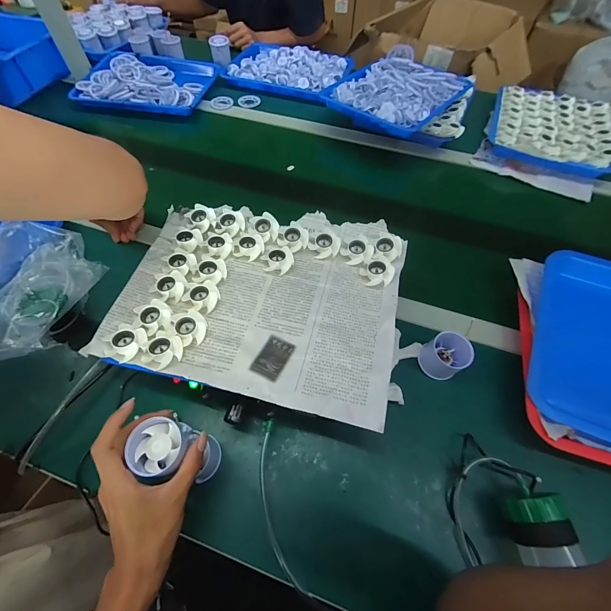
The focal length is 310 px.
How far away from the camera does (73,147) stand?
24.7cm

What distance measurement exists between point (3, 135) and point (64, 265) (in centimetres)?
32.5

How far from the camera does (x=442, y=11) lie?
122.2cm

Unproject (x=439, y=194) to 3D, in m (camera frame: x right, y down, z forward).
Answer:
(0.307, -0.254, 0.704)

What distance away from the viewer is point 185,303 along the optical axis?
39.1 centimetres

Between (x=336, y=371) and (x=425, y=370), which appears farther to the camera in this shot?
(x=425, y=370)

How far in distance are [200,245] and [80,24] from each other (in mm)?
1022

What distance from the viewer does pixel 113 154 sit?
27.4 cm

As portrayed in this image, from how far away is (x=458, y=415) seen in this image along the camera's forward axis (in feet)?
1.366

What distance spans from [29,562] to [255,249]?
426 mm

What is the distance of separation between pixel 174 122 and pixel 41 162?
2.352ft

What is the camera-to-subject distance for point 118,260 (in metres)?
0.543

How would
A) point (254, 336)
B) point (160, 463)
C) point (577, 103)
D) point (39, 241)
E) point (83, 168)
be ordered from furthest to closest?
point (577, 103), point (39, 241), point (254, 336), point (160, 463), point (83, 168)

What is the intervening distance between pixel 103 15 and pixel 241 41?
16.97 inches

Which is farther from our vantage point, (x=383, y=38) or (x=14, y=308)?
(x=383, y=38)

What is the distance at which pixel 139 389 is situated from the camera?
415 mm

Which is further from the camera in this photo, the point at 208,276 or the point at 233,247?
the point at 233,247

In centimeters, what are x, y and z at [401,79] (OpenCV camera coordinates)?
(22.9, -53.9, 73.5)

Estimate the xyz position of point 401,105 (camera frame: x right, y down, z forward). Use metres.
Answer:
(0.211, -0.438, 0.676)

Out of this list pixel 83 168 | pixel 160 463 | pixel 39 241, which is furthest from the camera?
pixel 39 241

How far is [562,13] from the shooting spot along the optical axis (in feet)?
5.662

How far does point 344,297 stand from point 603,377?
0.588m

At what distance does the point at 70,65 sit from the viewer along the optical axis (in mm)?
825
